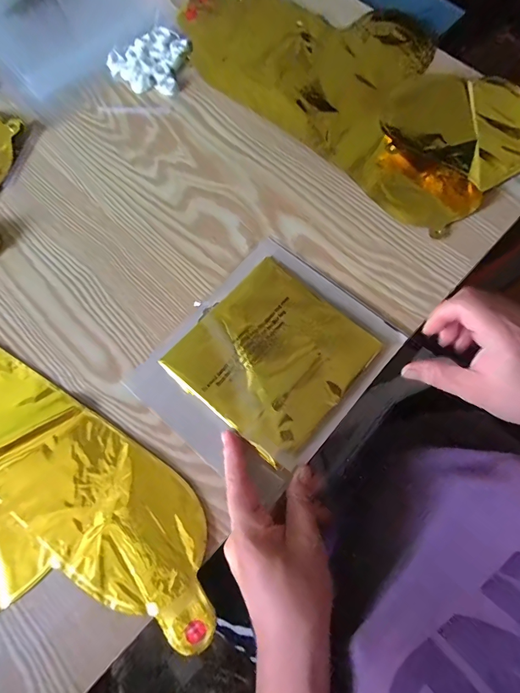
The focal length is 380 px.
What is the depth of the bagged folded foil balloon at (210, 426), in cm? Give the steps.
Opposite edges: (331, 280), (192, 449)
Physical span: about 18.9 cm
Span in the image = sqrt((331 - 192)^2 + (449 - 280)^2) = 219 px
Depth = focal length * physical span / span in the image = 380 * 18.9 / 219 = 32.8 cm
